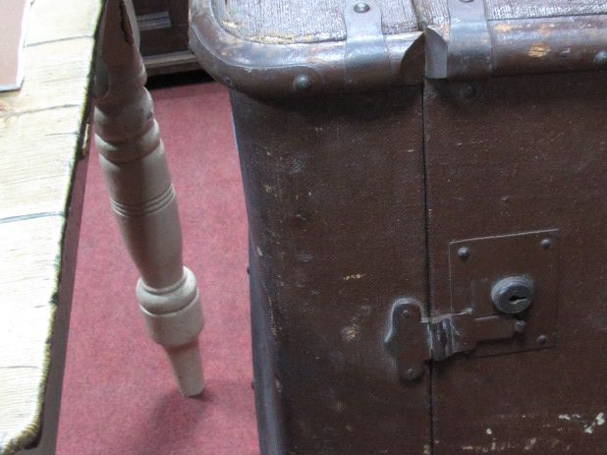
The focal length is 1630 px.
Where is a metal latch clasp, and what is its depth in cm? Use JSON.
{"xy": [482, 304], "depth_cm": 141.8}
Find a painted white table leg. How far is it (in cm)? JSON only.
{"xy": [144, 191], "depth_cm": 212.7}
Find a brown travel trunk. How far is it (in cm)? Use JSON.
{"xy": [482, 238], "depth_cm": 138.0}
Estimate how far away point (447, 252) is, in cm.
138.3
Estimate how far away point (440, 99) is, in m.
1.31
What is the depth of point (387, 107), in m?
1.31
